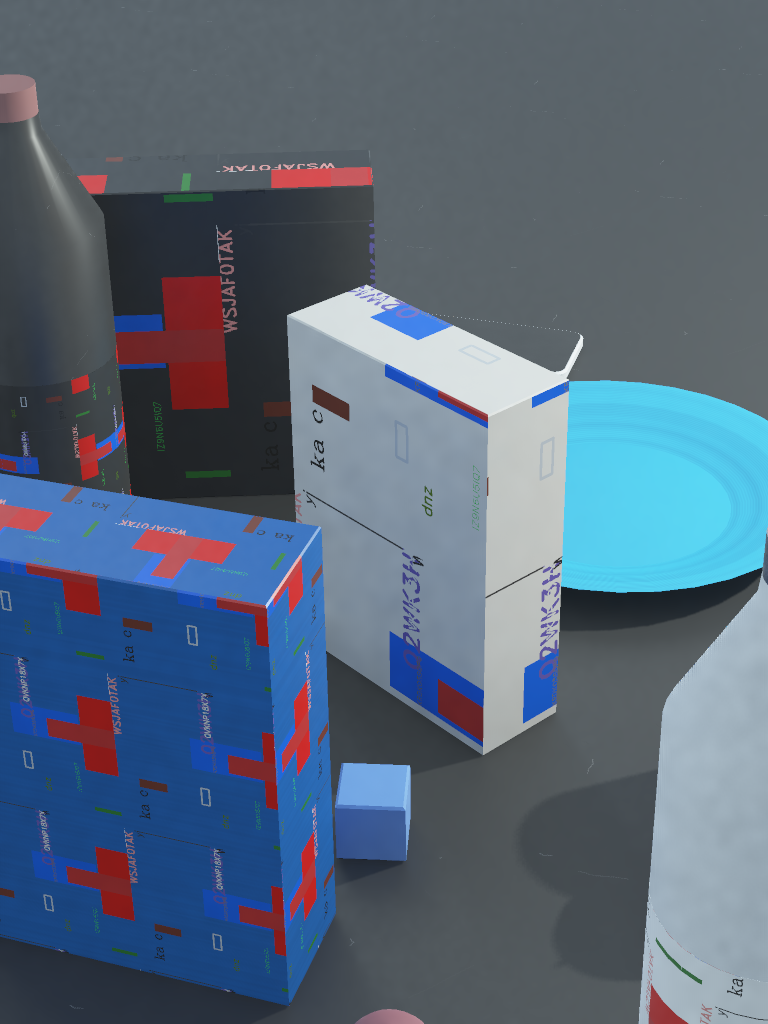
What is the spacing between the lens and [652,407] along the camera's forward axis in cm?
131.5

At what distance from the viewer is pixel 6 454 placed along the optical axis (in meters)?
1.082

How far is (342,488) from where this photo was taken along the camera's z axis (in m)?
1.031

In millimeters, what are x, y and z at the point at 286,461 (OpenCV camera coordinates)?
(-63, -32, 1241)

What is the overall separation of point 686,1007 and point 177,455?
630mm

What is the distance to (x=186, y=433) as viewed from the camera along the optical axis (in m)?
1.227

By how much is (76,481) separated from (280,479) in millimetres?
189

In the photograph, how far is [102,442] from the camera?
1094mm

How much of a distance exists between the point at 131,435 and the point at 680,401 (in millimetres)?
374

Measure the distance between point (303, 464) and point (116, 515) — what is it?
0.247 meters

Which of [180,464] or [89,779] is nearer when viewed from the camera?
[89,779]

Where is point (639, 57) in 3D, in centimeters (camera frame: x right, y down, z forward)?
(26.4, -46.9, 199.0)

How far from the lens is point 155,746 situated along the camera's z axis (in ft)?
2.674

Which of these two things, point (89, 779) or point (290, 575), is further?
point (89, 779)

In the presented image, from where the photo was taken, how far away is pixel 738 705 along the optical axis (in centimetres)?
63.5

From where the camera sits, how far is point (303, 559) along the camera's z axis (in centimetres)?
79.1

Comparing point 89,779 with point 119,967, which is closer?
point 89,779
